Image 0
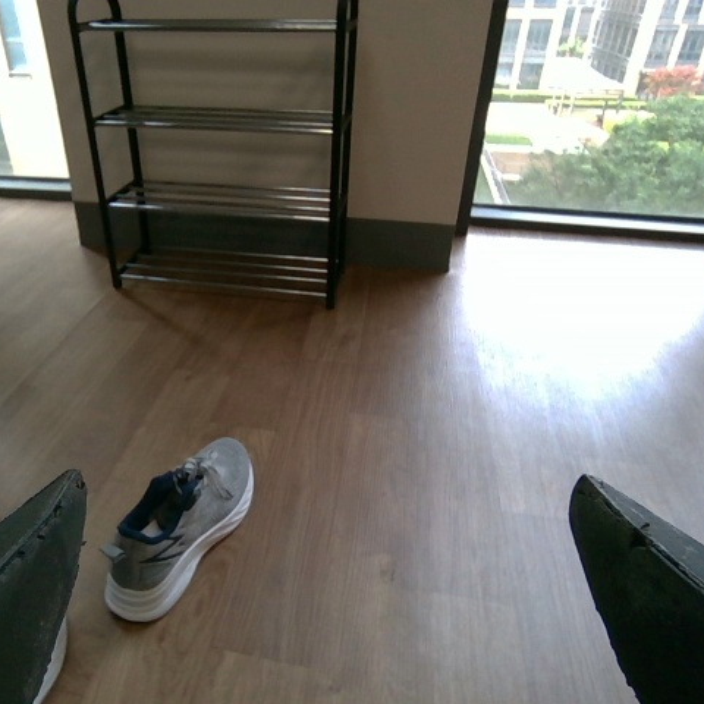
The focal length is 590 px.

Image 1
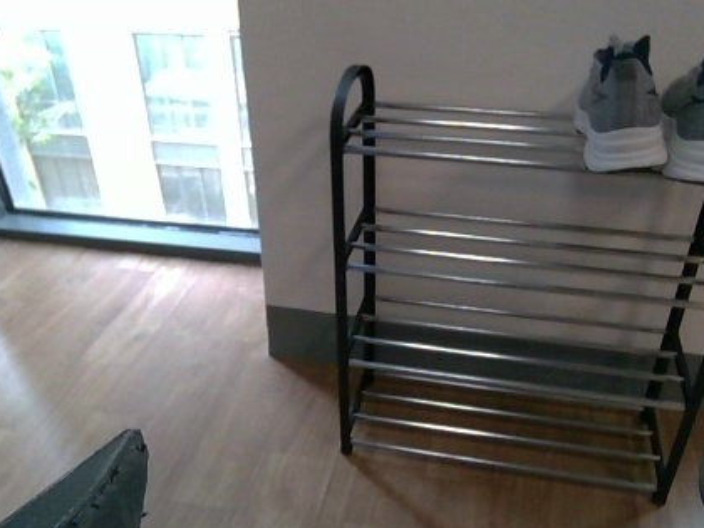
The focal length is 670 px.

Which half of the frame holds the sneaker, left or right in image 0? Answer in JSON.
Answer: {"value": "left"}
